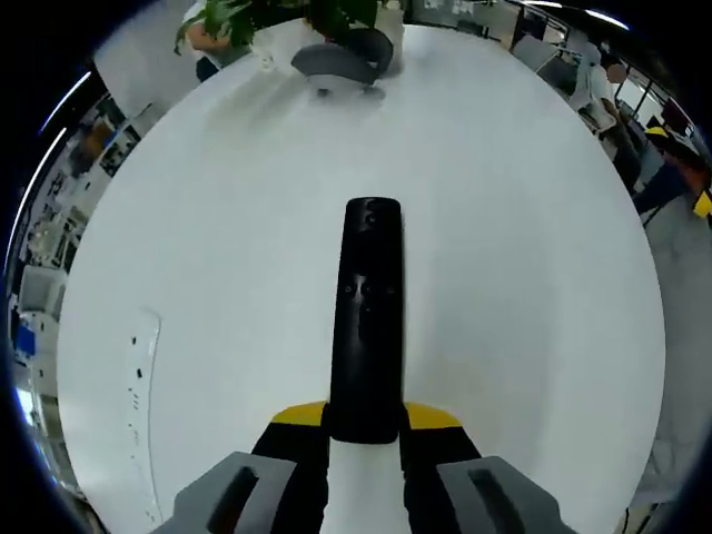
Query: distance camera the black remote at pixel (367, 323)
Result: 117 mm
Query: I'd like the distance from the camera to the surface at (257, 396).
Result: 133 mm
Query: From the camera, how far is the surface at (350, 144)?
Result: 200 mm
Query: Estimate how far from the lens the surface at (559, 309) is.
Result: 140 mm
